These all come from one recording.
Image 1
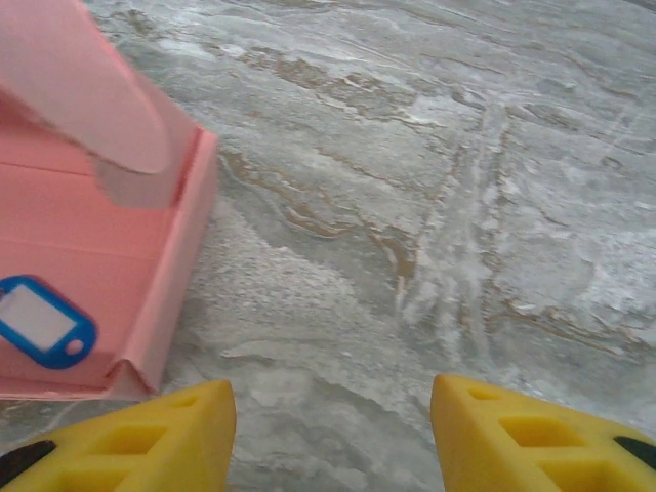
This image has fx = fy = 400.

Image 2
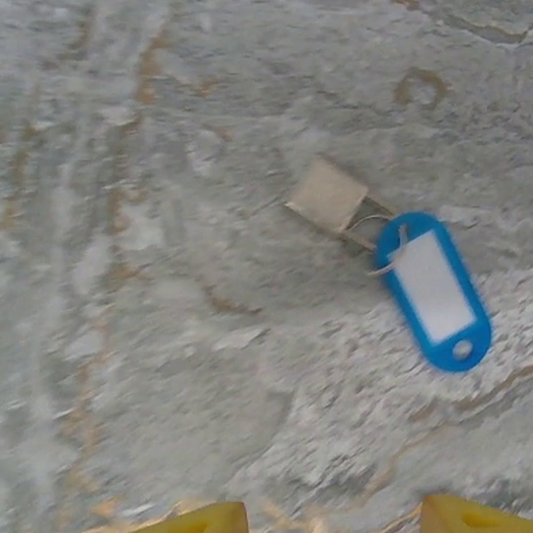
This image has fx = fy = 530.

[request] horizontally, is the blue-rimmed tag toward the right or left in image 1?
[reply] left
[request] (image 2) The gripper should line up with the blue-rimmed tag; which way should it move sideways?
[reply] right
